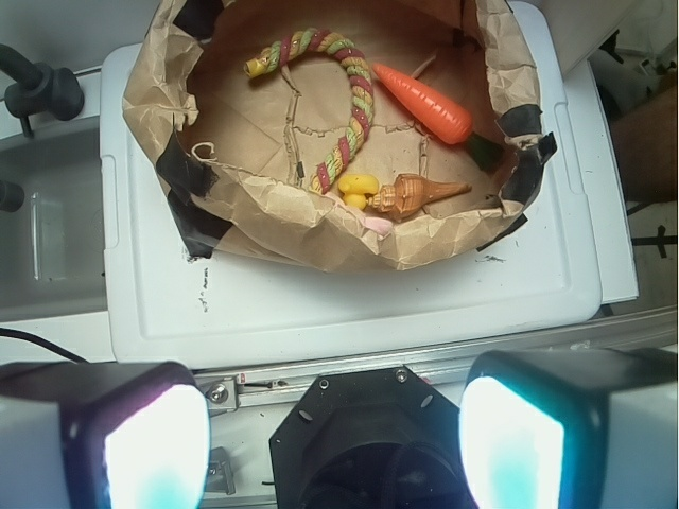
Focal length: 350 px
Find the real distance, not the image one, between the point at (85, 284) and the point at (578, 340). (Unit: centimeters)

42.1 centimeters

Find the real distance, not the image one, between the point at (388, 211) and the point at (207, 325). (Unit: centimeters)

17.3 centimeters

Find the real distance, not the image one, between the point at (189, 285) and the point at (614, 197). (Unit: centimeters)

37.1 centimeters

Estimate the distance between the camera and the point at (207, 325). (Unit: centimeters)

28.5 centimeters

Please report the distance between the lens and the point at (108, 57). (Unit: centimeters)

30.6 centimeters

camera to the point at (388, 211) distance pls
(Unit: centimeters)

27.6 centimeters

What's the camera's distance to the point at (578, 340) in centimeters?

27.8 centimeters

